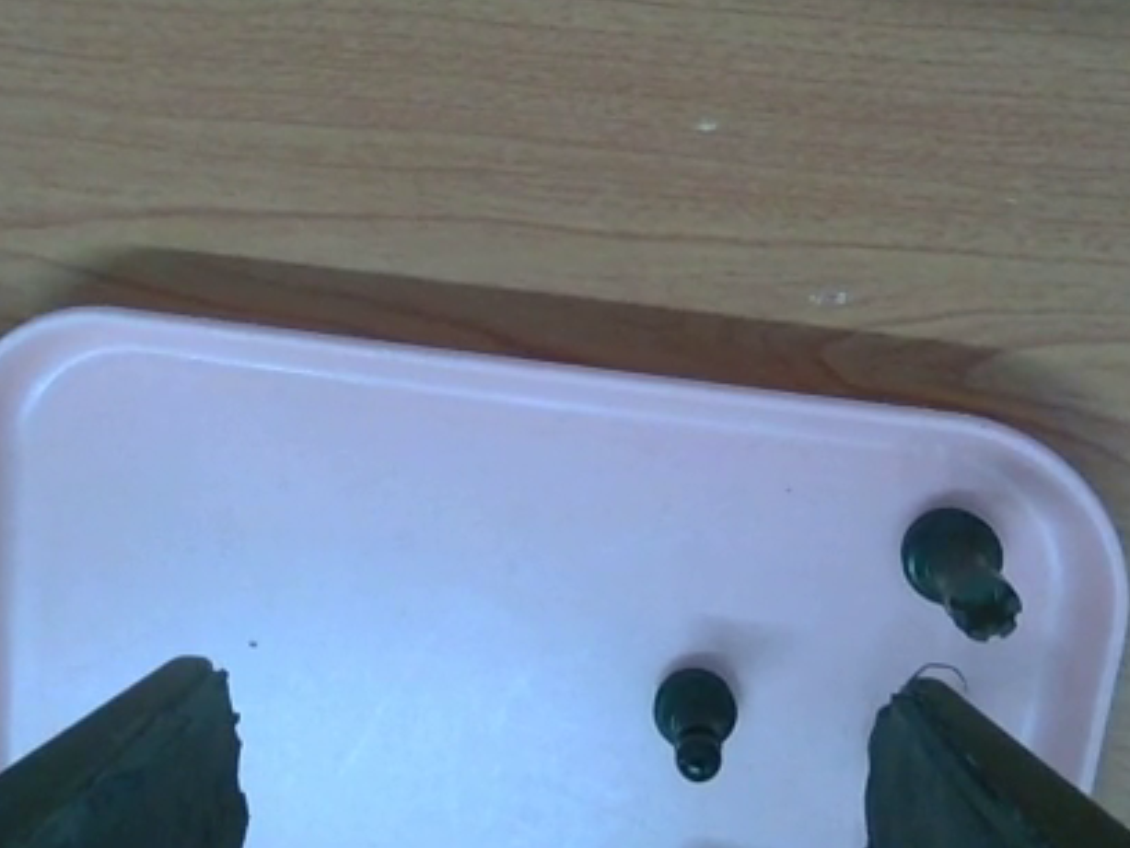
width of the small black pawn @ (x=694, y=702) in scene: 15mm
